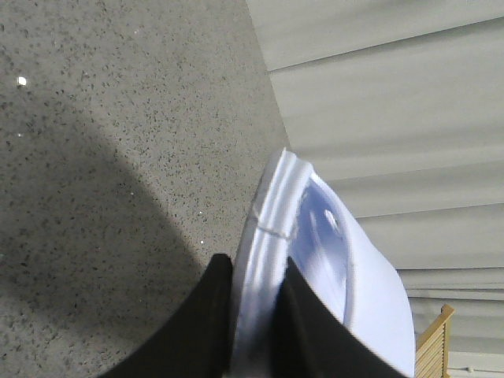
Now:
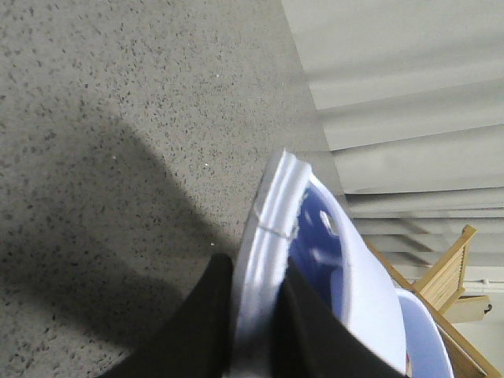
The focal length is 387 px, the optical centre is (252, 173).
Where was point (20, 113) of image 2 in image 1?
[75, 152]
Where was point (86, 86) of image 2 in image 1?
[119, 139]
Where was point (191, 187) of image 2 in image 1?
[187, 228]
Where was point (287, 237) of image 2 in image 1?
moved
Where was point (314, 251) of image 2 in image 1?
hidden
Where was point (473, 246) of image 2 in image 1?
[456, 329]
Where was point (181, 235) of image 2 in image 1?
[174, 266]
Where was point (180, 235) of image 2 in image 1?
[174, 267]
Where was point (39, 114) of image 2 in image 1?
[87, 154]
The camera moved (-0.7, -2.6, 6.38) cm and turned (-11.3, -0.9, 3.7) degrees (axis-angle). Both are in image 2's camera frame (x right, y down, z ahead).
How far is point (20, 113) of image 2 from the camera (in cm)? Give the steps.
In image 1: (75, 152)
Lens distortion: small
Corrected for the turn = (75, 152) rotated by (11.3, 0.9, -3.7) degrees = (74, 86)
Parallax in x = 74 - 20 = 54 px
Pixels from centre = 74 - 252 = -178 px
Depth = (focal length * move right - pixels from centre * move ahead) / parallax = (387 * (-0.7) - (-178) * 6.38) / 54 = (-270.9 - (-1135.64)) / 54 = 864.74 / 54 = 16.0 cm
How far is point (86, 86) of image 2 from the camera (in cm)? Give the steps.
In image 1: (119, 139)
Lens distortion: small
Corrected for the turn = (119, 139) rotated by (11.3, 0.9, -3.7) degrees = (117, 69)
Parallax in x = 117 - 86 = 31 px
Pixels from centre = 117 - 252 = -135 px
Depth = (focal length * move right - pixels from centre * move ahead) / parallax = (387 * (-0.7) - (-135) * 6.38) / 31 = (-270.9 - (-861.3)) / 31 = 590.4 / 31 = 19.0 cm
